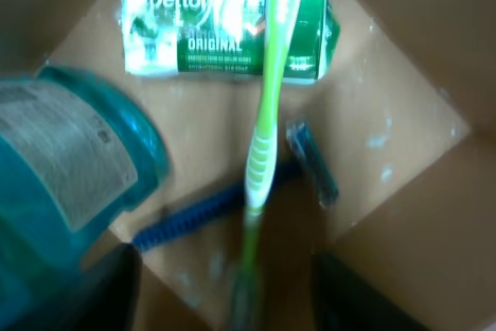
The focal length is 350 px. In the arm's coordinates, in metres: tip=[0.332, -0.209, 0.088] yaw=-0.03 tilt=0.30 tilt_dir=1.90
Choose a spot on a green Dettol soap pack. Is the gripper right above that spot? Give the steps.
Green Dettol soap pack: pixel (223, 15)
Going straight down, the gripper lands at: (240, 173)
Gap right in the picture ≈ -0.006 m
Gap up in the picture ≈ 0.076 m
Picture right, in the arm's axes = (cos(yaw), sin(yaw)) = (cos(-0.03), sin(-0.03)) = (1.000, -0.030)
Picture up, in the arm's axes = (-sin(yaw), cos(yaw)) = (0.030, 1.000)
Move = gap right × picture right + gap up × picture up = -0.006 × (1.000, -0.030) + 0.076 × (0.030, 1.000) = (-0.004, 0.076) m
Goal = tip + move = (0.332, -0.209) + (-0.004, 0.076) = (0.328, -0.133) m
Length of the move = √((-0.004)² + 0.076²) = 0.076 m
Lined up (within 0.02 m)? 0.076 ≥ 0.02, so no
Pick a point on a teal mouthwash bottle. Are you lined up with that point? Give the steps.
Teal mouthwash bottle: pixel (0, 193)
Going straight down, the gripper lands at: (240, 173)
Gap right in the picture ≈ -0.049 m
Gap up in the picture ≈ 0.024 m (as if seen from straight overhead; perspective puts the point's pixel below the landing spot)
Picture right, in the arm's axes = (cos(yaw), sin(yaw)) = (cos(-0.03), sin(-0.03)) = (1.000, -0.030)
Picture up, in the arm's axes = (-sin(yaw), cos(yaw)) = (0.030, 1.000)
Move = gap right × picture right + gap up × picture up = -0.049 × (1.000, -0.030) + 0.024 × (0.030, 1.000) = (-0.048, 0.025) m
Goal = tip + move = (0.332, -0.209) + (-0.048, 0.025) = (0.284, -0.184) m
Length of the move = √((-0.048)² + 0.025²) = 0.054 m
Lined up (within 0.02 m)? 0.054 ≥ 0.02, so no
